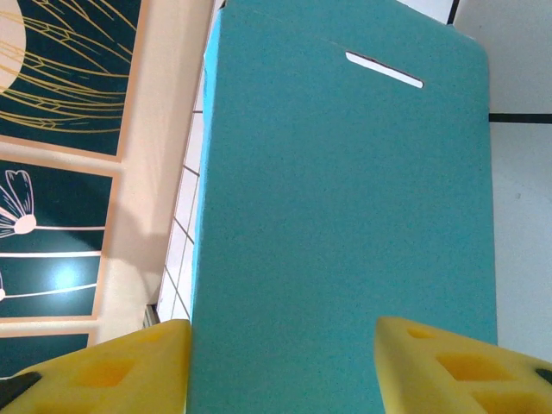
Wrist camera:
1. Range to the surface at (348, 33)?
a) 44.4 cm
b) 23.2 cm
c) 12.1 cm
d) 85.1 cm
c) 12.1 cm
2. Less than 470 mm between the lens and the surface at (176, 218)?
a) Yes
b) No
b) No
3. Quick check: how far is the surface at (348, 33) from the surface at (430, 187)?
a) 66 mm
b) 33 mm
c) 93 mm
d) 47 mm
a) 66 mm
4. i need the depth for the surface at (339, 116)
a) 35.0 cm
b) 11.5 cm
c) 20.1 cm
b) 11.5 cm
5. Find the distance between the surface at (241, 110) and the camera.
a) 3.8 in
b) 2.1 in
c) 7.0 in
a) 3.8 in
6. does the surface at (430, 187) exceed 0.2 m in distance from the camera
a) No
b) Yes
a) No
